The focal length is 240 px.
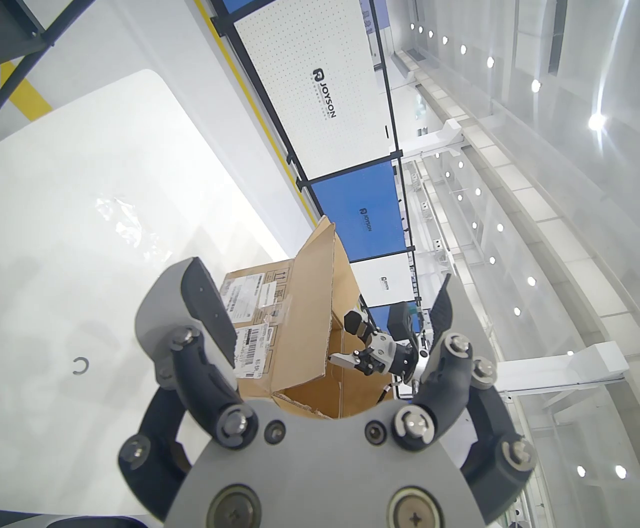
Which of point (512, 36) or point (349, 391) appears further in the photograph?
point (512, 36)

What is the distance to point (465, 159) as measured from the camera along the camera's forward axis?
671.6 cm

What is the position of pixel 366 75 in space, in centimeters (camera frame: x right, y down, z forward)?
(32.3, -157.9, 193.9)

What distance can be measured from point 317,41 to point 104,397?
8.001ft

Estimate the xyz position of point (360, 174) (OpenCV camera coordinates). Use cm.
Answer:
(36.0, -98.6, 261.5)

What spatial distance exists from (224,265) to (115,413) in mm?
292

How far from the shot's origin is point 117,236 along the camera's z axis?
31.1 cm

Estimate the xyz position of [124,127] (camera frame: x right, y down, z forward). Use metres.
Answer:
(-0.308, -0.206, 0.340)

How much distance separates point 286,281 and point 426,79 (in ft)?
31.773

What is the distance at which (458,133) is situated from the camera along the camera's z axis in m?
6.105

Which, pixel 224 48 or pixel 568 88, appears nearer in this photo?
pixel 224 48

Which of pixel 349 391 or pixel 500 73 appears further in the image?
pixel 500 73

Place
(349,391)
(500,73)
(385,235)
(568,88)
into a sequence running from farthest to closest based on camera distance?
1. (500,73)
2. (568,88)
3. (385,235)
4. (349,391)

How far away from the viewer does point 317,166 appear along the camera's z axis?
2.570 meters

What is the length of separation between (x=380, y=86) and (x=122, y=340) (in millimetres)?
2569

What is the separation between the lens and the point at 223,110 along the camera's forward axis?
5.373ft

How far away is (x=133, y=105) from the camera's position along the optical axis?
36.0 cm

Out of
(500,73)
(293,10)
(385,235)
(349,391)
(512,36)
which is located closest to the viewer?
(349,391)

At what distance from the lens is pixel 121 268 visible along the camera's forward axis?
1.015 feet

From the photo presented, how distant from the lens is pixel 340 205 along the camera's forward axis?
9.620 ft

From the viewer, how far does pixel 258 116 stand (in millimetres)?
2101

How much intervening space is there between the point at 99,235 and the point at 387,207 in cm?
290.2

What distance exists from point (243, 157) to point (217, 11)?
1.114 meters
